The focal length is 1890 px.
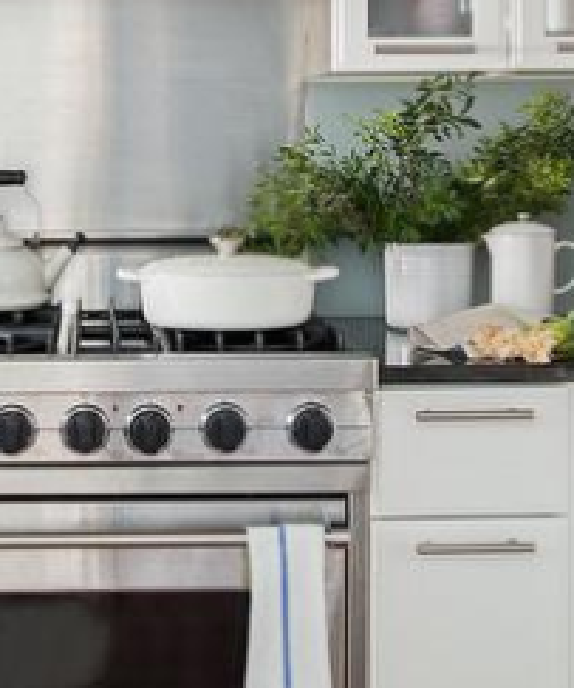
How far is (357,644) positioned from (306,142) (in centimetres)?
103

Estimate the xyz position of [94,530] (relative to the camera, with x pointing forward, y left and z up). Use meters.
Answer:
(2.94, 0.30, -0.29)

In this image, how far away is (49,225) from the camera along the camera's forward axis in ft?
11.9

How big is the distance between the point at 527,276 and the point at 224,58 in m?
0.73

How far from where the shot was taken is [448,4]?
131 inches

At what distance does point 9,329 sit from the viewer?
120 inches

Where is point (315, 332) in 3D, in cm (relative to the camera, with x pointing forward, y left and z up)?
(309, -5, 2)

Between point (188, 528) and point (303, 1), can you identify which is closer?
point (188, 528)

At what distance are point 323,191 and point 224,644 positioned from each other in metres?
0.92

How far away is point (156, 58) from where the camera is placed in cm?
363

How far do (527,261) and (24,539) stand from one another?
107cm

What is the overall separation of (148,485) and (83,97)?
38.6 inches

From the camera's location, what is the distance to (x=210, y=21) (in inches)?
143

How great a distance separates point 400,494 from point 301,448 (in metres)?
0.18

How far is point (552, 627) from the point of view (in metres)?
3.02

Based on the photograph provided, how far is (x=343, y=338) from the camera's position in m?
3.23

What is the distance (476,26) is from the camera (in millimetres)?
3331

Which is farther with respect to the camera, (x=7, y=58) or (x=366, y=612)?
(x=7, y=58)

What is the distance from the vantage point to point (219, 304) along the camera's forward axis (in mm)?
3012

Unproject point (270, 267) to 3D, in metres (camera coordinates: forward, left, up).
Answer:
(3.05, 0.03, 0.12)

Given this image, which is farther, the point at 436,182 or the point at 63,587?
the point at 436,182
